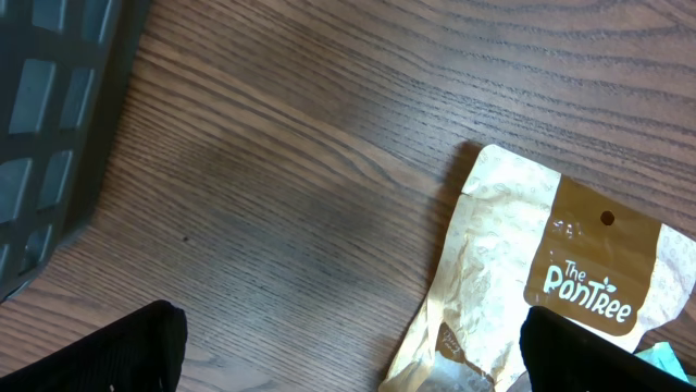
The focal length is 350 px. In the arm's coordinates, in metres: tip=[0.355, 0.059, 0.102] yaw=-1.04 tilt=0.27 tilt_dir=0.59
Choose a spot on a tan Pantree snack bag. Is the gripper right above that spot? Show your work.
Tan Pantree snack bag: pixel (549, 246)
Going straight down, the gripper lands at: (351, 219)
Error right in the image: about 0.098 m
Error up in the image: about -0.003 m
Image right, in the arm's axes = (cos(yaw), sin(yaw)) = (cos(-1.04), sin(-1.04)) = (0.506, -0.862)
Image up, in the arm's axes = (-sin(yaw), cos(yaw)) = (0.862, 0.506)
Move = error right * image right + error up * image up = 0.098 * (0.506, -0.862) + (-0.003) * (0.862, 0.506) = (0.047, -0.086) m
New position = tip + move = (0.355, 0.059) + (0.047, -0.086) = (0.402, -0.027) m
Length of the move = sqrt(0.047^2 + (-0.086)^2) = 0.098 m
Lined up (within 0.02 m)? 0.098 >= 0.02, so no
